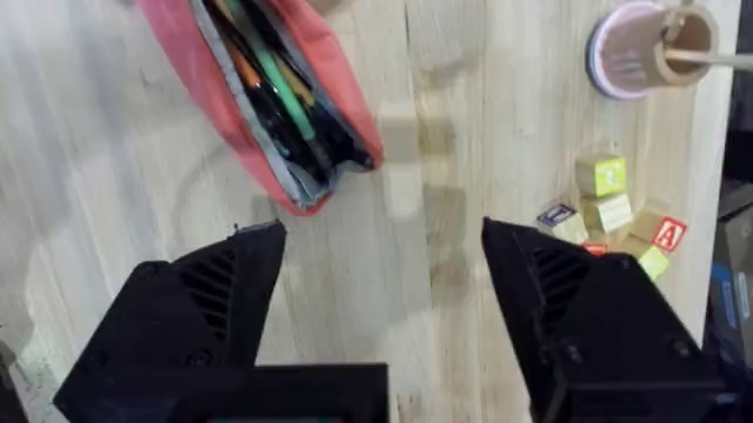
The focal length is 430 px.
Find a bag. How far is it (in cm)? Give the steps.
Location: (252, 48)
Edges: (209, 118), (331, 30)
Size in pixels = √((331 - 209)² + (118 - 30)²) = 150 px
Actual size ≈ 9.9 cm
Depth = focal length · actual size / size in pixels = 430 · 9.9 / 150 = 28.4 cm
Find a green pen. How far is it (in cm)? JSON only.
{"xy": [294, 107], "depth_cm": 31.1}
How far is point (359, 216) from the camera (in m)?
0.389
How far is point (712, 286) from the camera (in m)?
1.628
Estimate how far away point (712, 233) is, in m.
0.461
